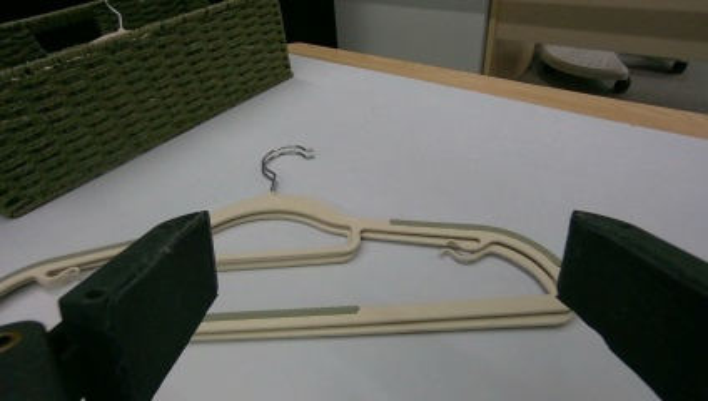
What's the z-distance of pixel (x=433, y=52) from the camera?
About 152.0 cm

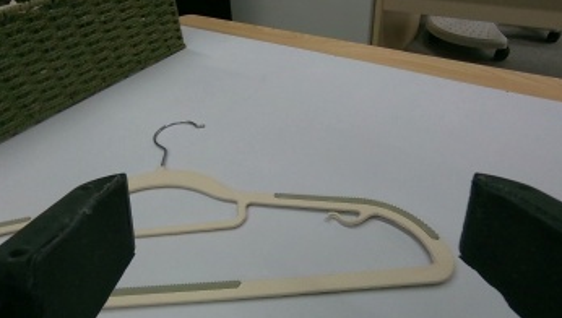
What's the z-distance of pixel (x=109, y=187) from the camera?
About 8.1 cm

